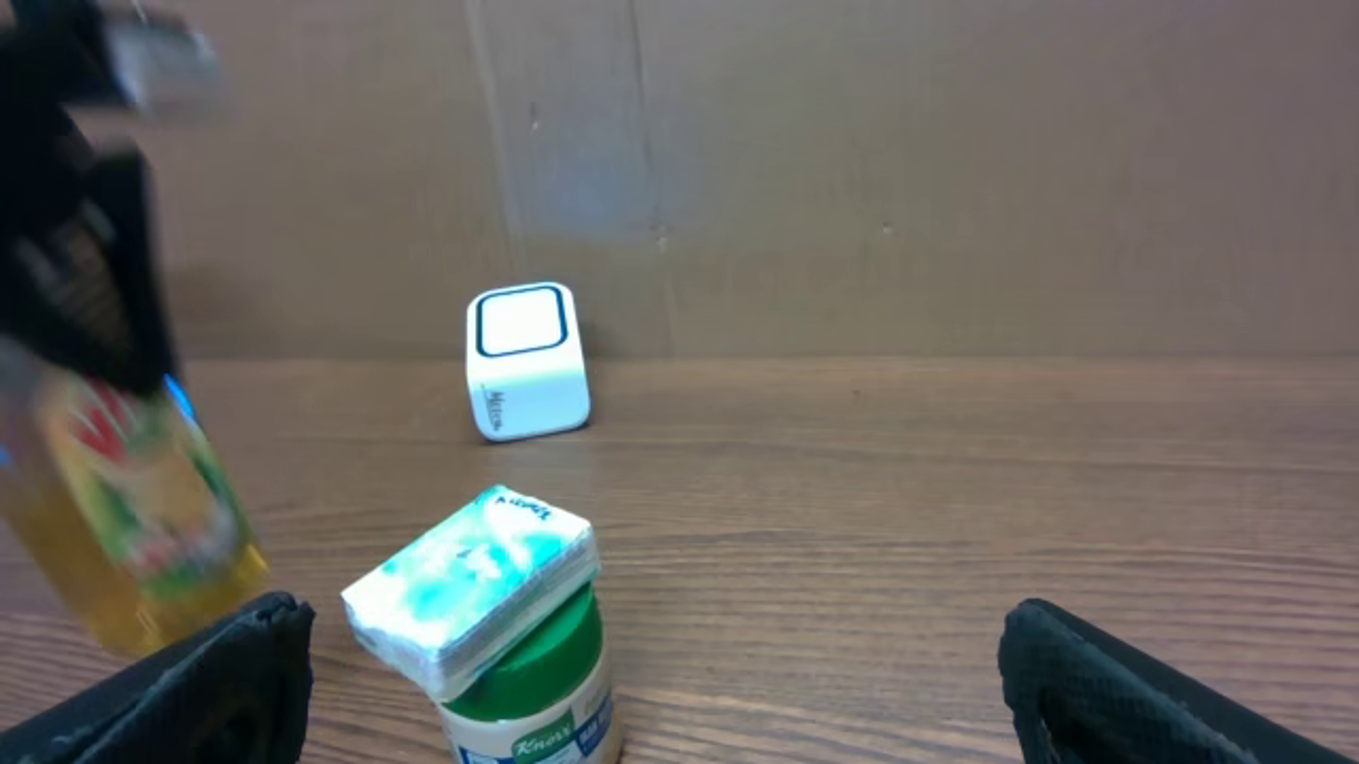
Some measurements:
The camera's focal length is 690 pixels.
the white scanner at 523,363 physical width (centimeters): 8.8
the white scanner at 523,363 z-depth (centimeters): 52.4
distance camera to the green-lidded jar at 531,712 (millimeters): 233
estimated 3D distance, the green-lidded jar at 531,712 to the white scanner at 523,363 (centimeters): 32.4
